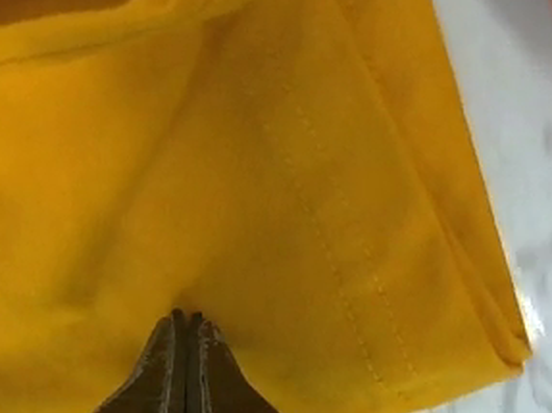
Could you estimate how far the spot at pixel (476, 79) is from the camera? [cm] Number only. 14.1
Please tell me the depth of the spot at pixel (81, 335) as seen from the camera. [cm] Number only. 14.9
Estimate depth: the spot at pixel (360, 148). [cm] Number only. 14.0
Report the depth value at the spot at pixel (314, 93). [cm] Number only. 13.9
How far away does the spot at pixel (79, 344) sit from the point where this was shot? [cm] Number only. 15.0
